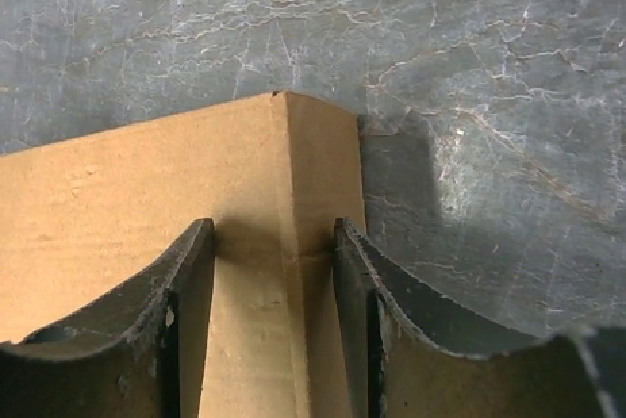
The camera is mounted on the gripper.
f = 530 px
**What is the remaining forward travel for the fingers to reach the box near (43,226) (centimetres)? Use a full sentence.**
Measured along the approach axis, the fingertips are short of the box near (43,226) by 2.6 centimetres.

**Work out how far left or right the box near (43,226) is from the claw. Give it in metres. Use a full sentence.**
The sideways correction needed to align the end effector with the box near (43,226) is 0.083 metres left.

